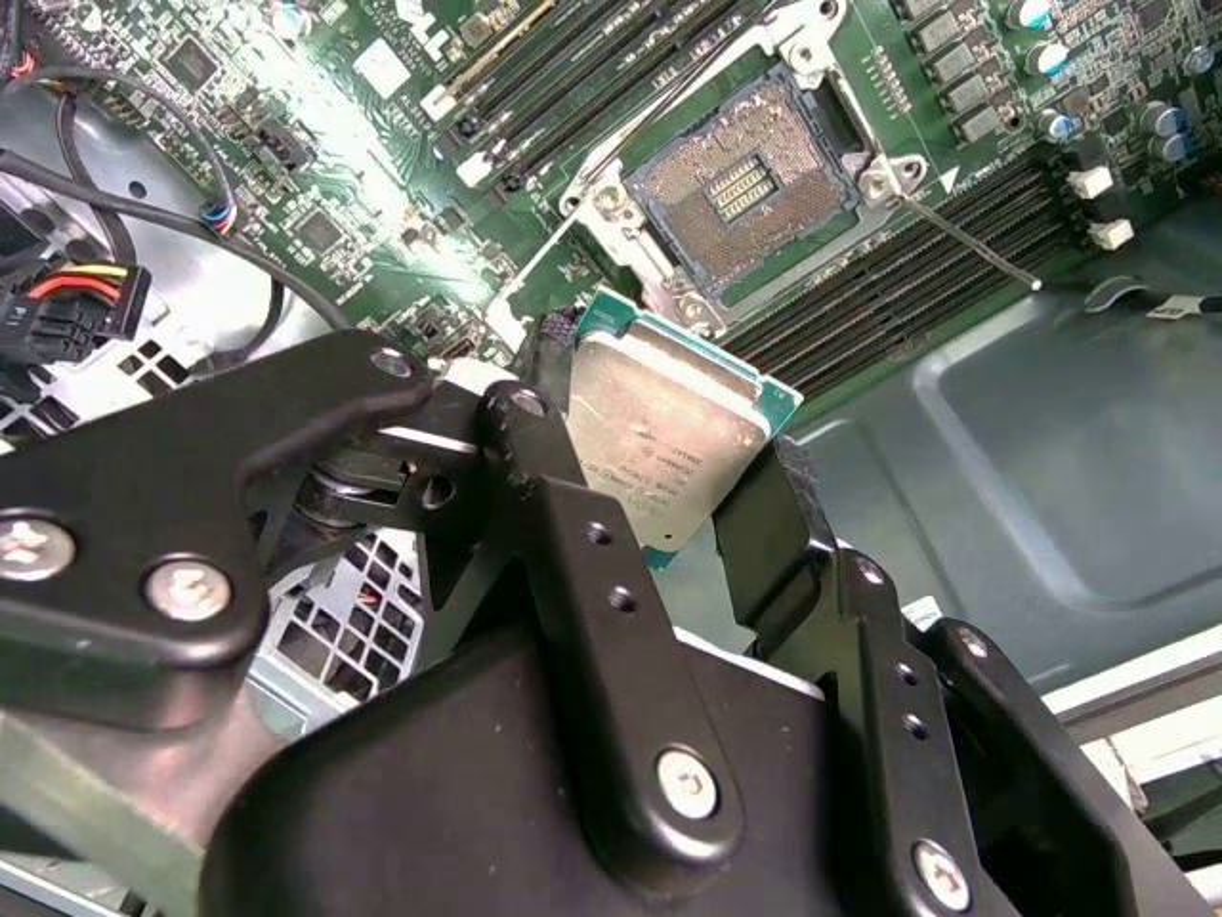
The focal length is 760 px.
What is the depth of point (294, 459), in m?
0.09
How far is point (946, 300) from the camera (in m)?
0.26
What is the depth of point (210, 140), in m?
0.24
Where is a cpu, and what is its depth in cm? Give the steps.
Position in the image: (659, 432)
Edge pixels: (571, 347), (734, 485)
Size in the image = sqrt((734 - 571)**2 + (485 - 347)**2) = 214 px
Actual size ~ 4.5 cm
Depth = focal length * actual size / size in the image = 760 * 4.5 / 214 = 16.0 cm
